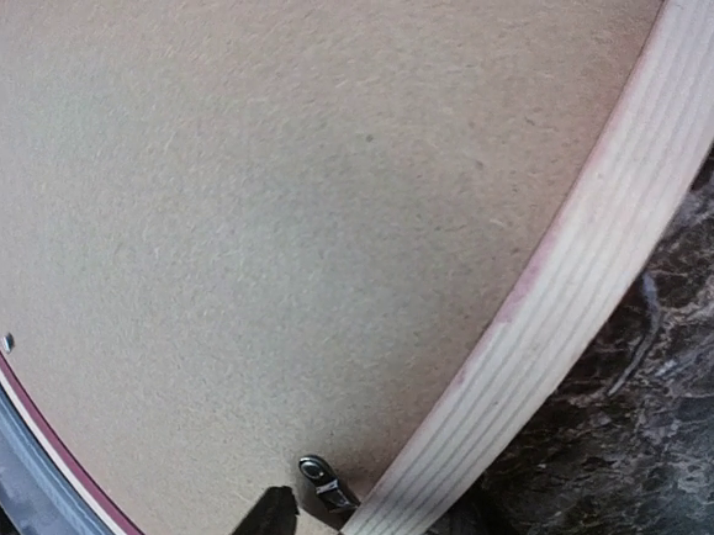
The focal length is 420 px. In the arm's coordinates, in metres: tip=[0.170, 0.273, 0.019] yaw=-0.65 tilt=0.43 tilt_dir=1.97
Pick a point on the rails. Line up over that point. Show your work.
Rails: pixel (323, 480)
Going straight down, the gripper lands at: (374, 506)
Offset right in the picture ≈ -0.015 m
Offset up in the picture ≈ 0.001 m
Picture right, in the arm's axes = (cos(yaw), sin(yaw)) = (cos(-0.65), sin(-0.65)) = (0.796, -0.605)
Picture up, in the arm's axes = (-sin(yaw), cos(yaw)) = (0.605, 0.796)
Move = offset right × picture right + offset up × picture up = -0.015 × (0.796, -0.605) + 0.001 × (0.605, 0.796) = (-0.011, 0.010) m
Target = tip + move = (0.170, 0.273) + (-0.011, 0.010) = (0.159, 0.283) m
Length of the move = √((-0.011)² + 0.010²) = 0.015 m
Lined up before the move (within 0.02 m)? 0.015 < 0.02, so yes
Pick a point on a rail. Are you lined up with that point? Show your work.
Rail: pixel (569, 277)
Going straight down, the gripper lands at: (374, 506)
Offset right in the picture ≈ 0.035 m
Offset up in the picture ≈ 0.061 m
Picture right, in the arm's axes = (cos(yaw), sin(yaw)) = (cos(-0.65), sin(-0.65)) = (0.796, -0.605)
Picture up, in the arm's axes = (-sin(yaw), cos(yaw)) = (0.605, 0.796)
Move = offset right × picture right + offset up × picture up = 0.035 × (0.796, -0.605) + 0.061 × (0.605, 0.796) = (0.065, 0.027) m
Target = tip + move = (0.170, 0.273) + (0.065, 0.027) = (0.235, 0.300) m
Length of the move = √(0.065² + 0.027²) = 0.070 m
Lined up (within 0.02 m)? 0.070 ≥ 0.02, so no
